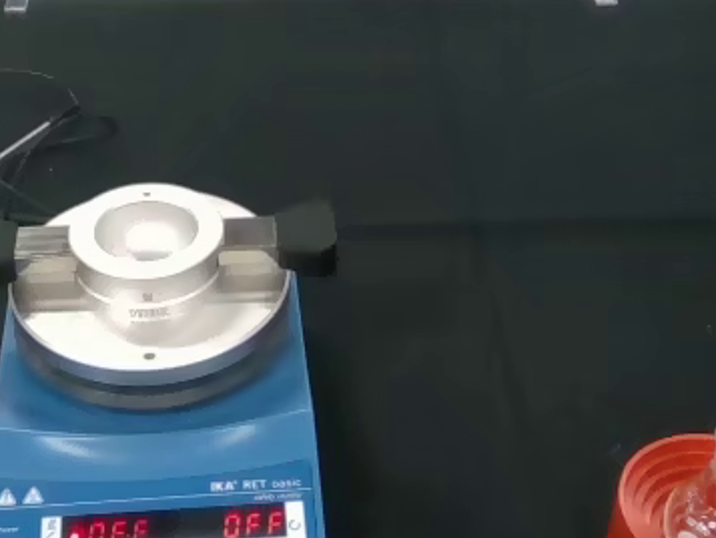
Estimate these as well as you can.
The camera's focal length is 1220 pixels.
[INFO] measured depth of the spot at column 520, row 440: 668 mm.
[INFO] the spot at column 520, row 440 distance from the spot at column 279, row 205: 249 mm.
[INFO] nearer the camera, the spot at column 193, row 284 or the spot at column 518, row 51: The spot at column 193, row 284.
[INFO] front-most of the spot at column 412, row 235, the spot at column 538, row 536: The spot at column 538, row 536.
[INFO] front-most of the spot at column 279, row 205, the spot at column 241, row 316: The spot at column 241, row 316.
